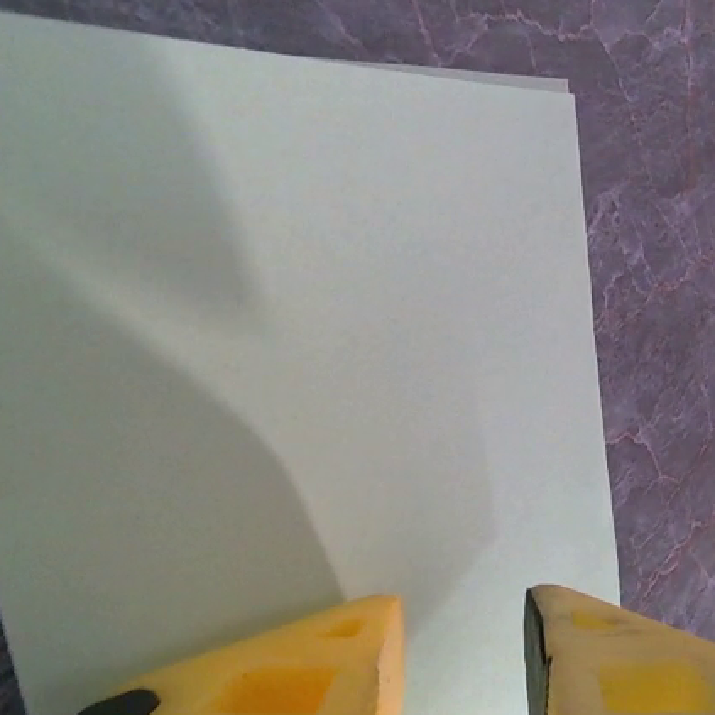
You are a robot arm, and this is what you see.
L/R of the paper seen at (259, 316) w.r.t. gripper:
Left
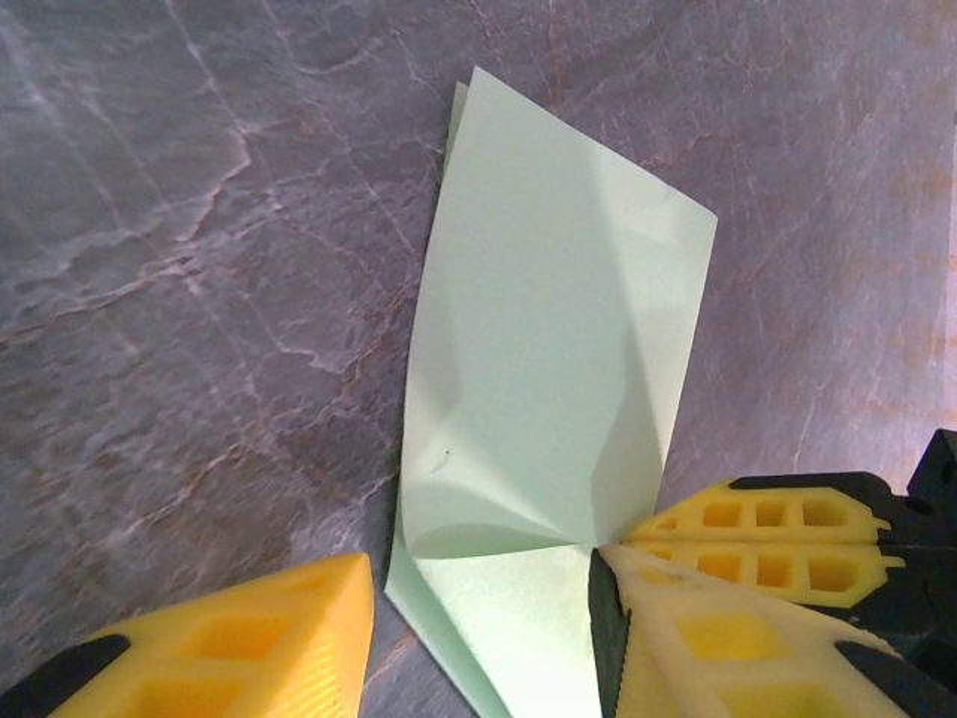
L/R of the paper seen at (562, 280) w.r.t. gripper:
Right
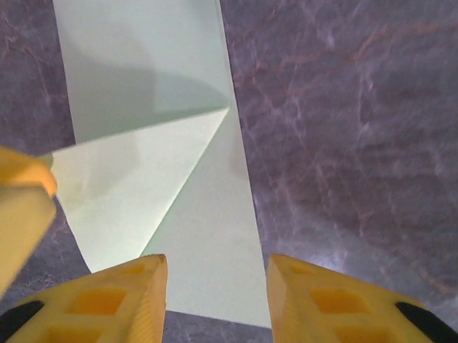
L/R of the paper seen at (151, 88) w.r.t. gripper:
Left
